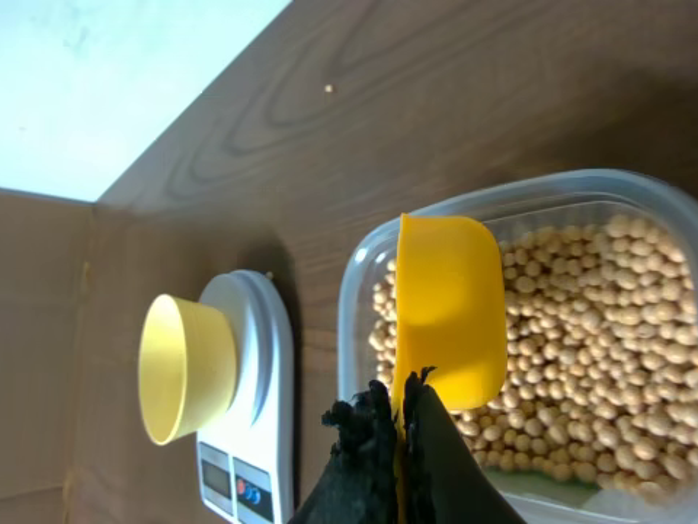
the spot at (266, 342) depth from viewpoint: 0.375 metres
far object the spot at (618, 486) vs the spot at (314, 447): the spot at (314, 447)
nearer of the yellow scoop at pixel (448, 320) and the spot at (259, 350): the yellow scoop at pixel (448, 320)
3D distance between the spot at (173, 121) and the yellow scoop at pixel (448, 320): 0.684 metres
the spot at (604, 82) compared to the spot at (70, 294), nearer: the spot at (604, 82)
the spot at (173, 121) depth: 0.709 metres
